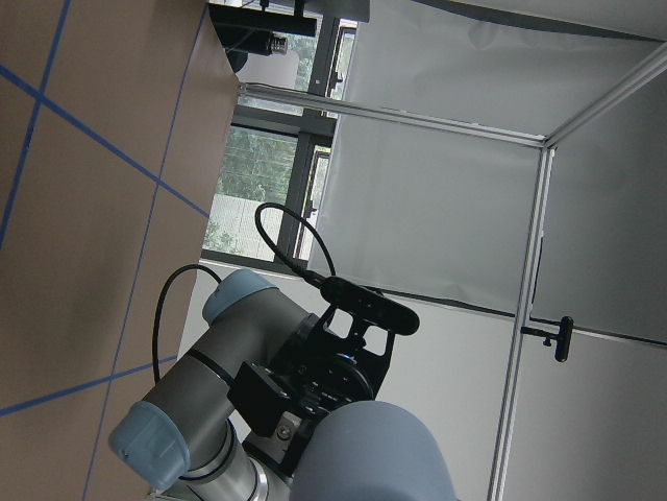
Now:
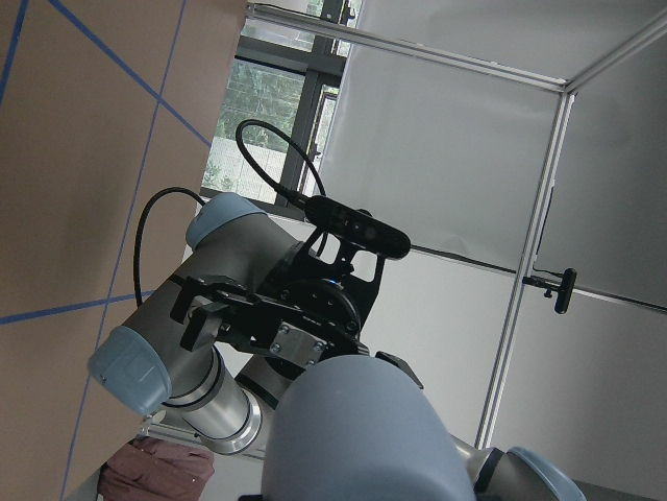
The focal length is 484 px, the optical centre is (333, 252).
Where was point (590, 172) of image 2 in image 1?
[580, 214]
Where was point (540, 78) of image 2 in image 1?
[520, 136]
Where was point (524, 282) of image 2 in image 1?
[523, 332]
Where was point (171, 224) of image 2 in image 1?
[172, 296]
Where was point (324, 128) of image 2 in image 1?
[319, 184]
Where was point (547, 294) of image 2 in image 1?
[546, 343]
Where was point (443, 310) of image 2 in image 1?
[447, 360]
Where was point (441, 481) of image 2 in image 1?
out of view
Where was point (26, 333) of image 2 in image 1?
[33, 420]
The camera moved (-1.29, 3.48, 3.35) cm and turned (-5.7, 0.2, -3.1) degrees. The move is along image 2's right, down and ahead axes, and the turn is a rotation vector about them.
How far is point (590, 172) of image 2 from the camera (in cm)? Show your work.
Match in image 1: (580, 214)
Lens distortion: small
Corrected for the turn = (580, 214) rotated by (5.7, -0.2, 3.1) degrees = (584, 179)
Parallax in y = 179 − 172 = 7 px, too small to triangulate
Depth ≈ 257.3 cm
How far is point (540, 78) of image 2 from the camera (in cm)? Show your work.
Match in image 1: (520, 136)
Lens distortion: small
Corrected for the turn = (520, 136) rotated by (5.7, -0.2, 3.1) degrees = (531, 95)
Parallax in y = 95 − 78 = 17 px
Pixels from centre = 95 − 252 = -157 px
Depth = (focal length × move down − pixels from centre × move ahead) / parallax = (484 × 3.48 − (-157) × 3.35) / 17 = (1684.32 − (-525.95)) / 17 = 2210.27 / 17 = 130.0 cm
